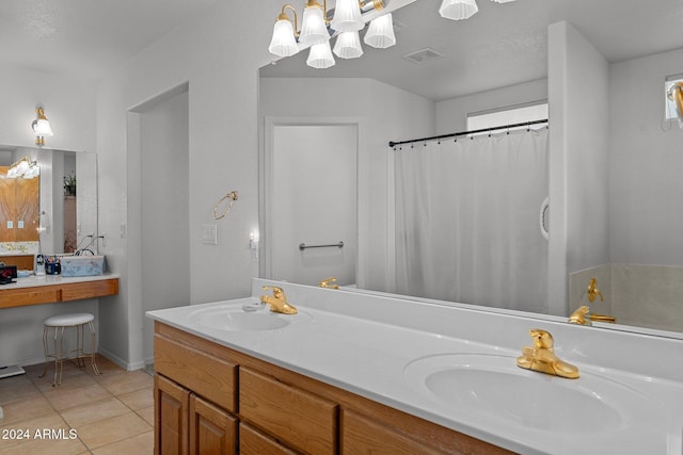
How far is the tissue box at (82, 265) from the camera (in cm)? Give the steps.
Opposite edges: (60, 267), (104, 265)
Real span ≈ 37.7 cm
Span in the image = sqrt((104 - 60)^2 + (267 - 265)^2) = 44 px
Focal length ≈ 440 px
Depth = focal length * real span / span in the image = 440 * 37.7 / 44 = 377.0 cm
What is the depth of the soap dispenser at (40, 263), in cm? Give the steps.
Opposite edges: (40, 254), (40, 275)
Real span ≈ 18.9 cm
Span in the image = 275 - 254 = 21 px
Depth = focal length * real span / span in the image = 440 * 18.9 / 21 = 396.0 cm
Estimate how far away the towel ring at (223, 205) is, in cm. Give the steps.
Opposite edges: (236, 190), (214, 219)
Real span ≈ 20.3 cm
Span in the image = sqrt((236 - 214)^2 + (219 - 190)^2) = 36 px
Depth = focal length * real span / span in the image = 440 * 20.3 / 36 = 248.1 cm
